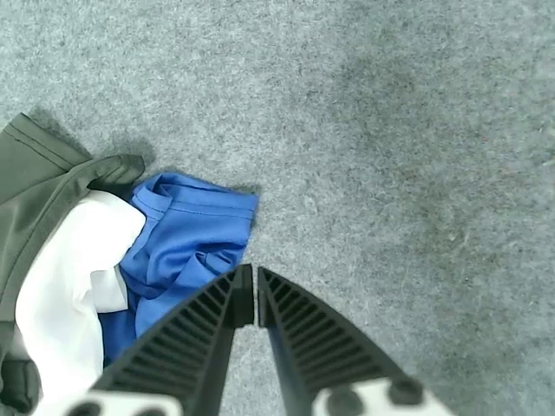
Query: Before the grasp: does the white garment at pixel [74, 282] fit within a 14cm grip aperture?
Result: Yep.
Query: How long is the white garment at pixel [74, 282] in reality?
Result: I'd guess 11.8cm.
